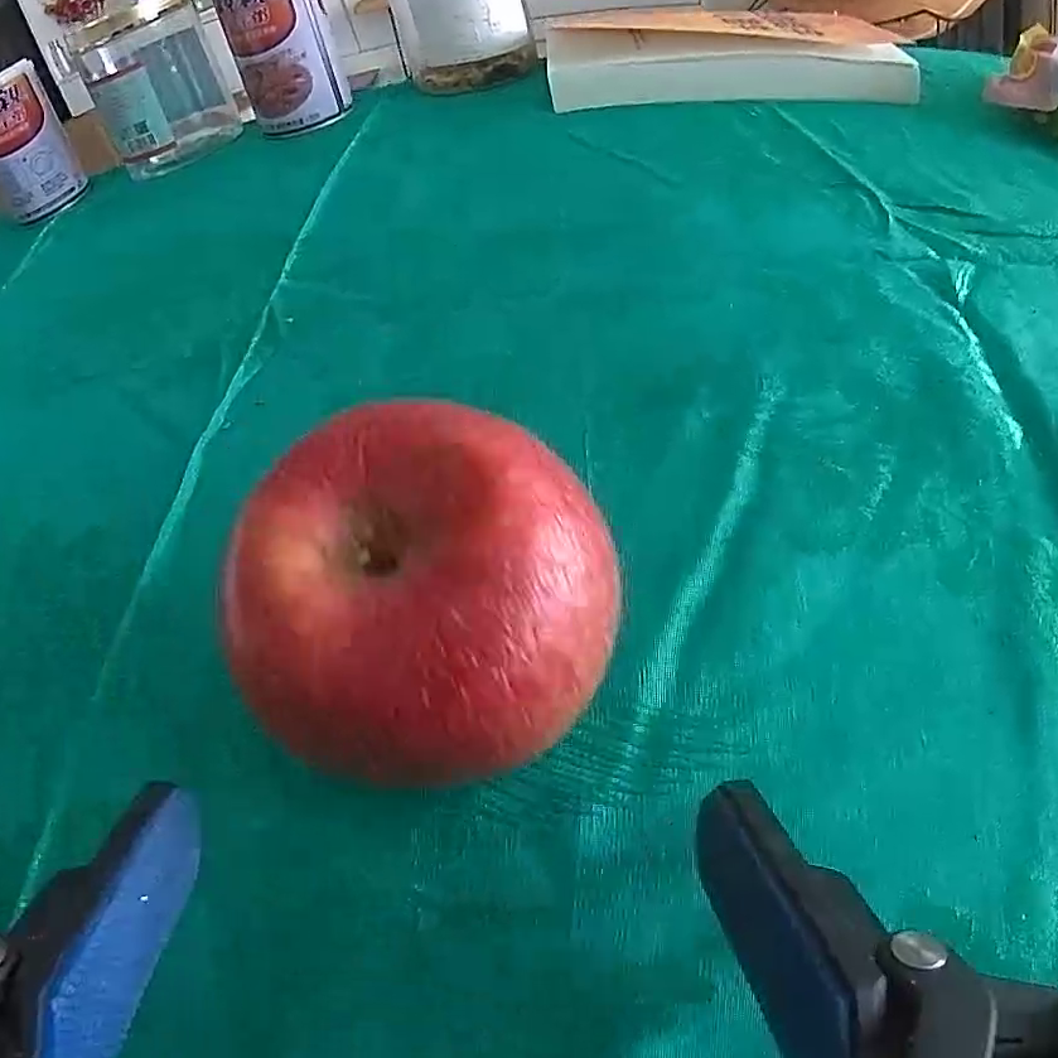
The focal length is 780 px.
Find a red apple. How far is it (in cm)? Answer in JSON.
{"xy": [420, 590], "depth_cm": 11.3}
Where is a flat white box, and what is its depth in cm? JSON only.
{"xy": [729, 67], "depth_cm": 31.4}
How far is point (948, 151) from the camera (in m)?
0.259
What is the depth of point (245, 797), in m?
0.153
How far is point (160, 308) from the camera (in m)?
0.306
